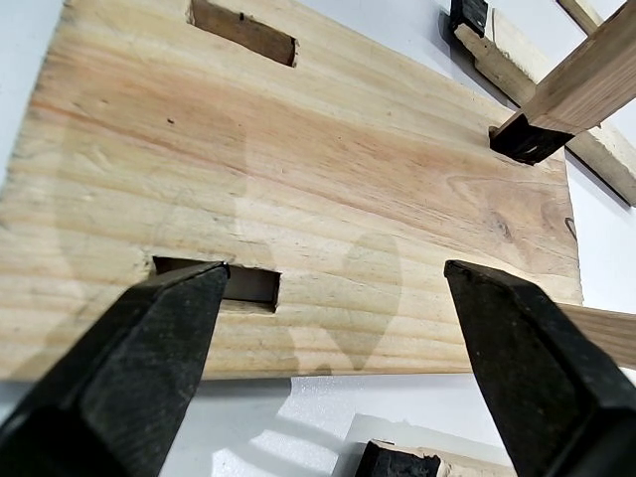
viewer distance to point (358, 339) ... 12 cm
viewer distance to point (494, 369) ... 7 cm
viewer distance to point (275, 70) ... 13 cm
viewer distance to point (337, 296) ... 12 cm
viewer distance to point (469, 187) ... 16 cm
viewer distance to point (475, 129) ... 18 cm
